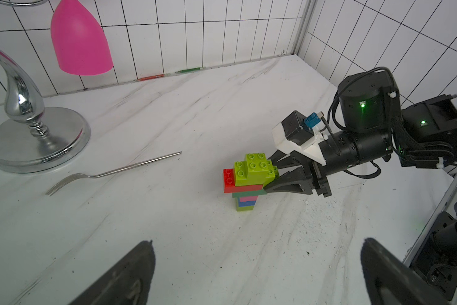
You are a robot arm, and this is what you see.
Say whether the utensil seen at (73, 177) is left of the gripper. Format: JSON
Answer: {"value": true}
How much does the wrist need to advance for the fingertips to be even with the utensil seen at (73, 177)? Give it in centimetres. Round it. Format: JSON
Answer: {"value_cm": 23}
